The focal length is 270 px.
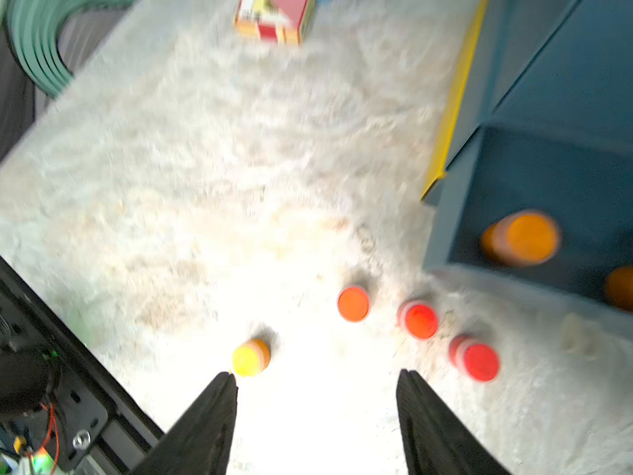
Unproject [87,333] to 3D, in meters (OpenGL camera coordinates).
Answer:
(-0.271, -0.105, -0.311)

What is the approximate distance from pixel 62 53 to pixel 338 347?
1.910 feet

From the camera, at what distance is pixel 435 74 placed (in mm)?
326

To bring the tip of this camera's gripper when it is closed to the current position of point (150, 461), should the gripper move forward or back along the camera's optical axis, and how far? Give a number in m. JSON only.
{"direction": "back", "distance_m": 0.033}

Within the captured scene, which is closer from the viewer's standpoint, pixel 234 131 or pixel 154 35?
pixel 234 131

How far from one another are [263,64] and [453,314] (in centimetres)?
36.8

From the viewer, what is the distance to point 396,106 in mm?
324

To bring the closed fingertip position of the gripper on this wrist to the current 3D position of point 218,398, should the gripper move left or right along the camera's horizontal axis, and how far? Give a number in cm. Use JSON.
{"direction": "left", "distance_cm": 3.1}

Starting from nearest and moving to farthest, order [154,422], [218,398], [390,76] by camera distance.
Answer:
1. [218,398]
2. [154,422]
3. [390,76]

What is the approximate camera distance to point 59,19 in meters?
0.390

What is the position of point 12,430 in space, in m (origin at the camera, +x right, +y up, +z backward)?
(-0.335, -0.197, -0.288)

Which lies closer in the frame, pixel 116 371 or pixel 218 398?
pixel 218 398

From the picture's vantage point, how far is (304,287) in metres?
0.294

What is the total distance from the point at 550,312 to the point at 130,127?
0.537 meters

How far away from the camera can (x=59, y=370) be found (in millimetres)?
293

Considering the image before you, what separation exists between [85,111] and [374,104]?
1.331ft

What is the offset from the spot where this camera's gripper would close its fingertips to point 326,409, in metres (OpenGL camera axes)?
(0.011, -0.112, -0.173)

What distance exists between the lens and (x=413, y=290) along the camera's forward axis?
0.282 meters

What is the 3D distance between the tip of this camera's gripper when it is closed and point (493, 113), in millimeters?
164

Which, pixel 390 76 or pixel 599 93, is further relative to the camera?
pixel 390 76

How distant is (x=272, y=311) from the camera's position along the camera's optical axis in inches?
11.53

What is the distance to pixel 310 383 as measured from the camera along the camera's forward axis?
275mm

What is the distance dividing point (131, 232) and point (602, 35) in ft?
1.364

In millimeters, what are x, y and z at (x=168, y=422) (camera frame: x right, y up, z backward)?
(-158, -184, -284)

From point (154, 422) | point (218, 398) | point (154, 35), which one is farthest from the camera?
point (154, 35)

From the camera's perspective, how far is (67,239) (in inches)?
13.23

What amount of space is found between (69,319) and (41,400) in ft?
0.260
